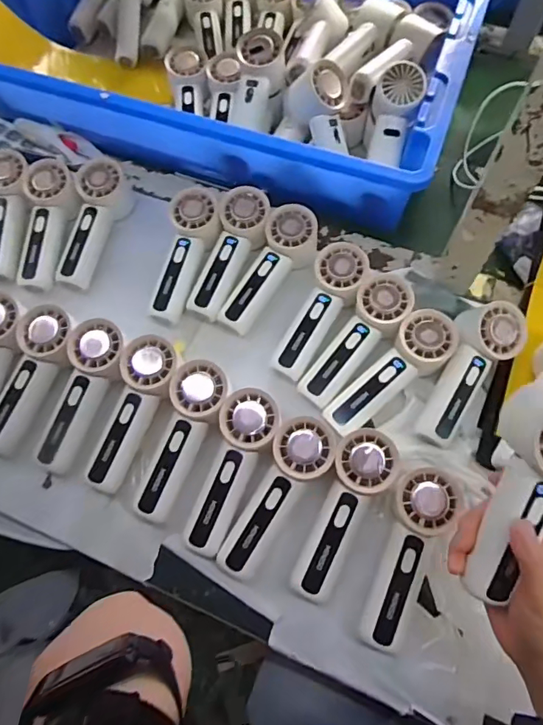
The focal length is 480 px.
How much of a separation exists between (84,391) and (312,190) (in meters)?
0.347

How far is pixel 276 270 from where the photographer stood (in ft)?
1.770

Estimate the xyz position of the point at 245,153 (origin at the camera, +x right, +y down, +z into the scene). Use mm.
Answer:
(-32, -249, 574)

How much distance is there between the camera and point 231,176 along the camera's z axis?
0.625 meters

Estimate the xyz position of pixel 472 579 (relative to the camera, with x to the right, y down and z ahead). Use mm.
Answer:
(145, 156, 346)

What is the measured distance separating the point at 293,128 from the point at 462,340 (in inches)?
13.76

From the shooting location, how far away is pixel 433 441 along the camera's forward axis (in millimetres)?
477

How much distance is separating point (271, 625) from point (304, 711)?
0.893 feet

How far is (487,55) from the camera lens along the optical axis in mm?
741

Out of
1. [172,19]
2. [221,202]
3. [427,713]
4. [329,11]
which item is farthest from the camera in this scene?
[172,19]

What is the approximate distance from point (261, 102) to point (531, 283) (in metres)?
0.388

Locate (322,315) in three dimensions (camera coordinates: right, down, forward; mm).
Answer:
(54, -50, 513)

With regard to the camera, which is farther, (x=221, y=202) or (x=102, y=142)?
(x=102, y=142)

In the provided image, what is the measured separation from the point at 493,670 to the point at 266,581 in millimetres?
218

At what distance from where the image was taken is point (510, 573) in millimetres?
333

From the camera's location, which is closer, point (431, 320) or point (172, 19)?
point (431, 320)

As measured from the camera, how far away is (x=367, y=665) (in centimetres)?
43.3

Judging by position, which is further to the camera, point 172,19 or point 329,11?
point 172,19

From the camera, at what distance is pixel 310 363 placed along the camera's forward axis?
1.685 ft

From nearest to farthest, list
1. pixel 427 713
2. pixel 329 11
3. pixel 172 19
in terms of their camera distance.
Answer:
pixel 427 713 < pixel 329 11 < pixel 172 19

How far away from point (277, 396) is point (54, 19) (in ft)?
2.378

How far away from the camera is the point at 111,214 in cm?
59.5

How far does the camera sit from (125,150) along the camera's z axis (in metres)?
0.652
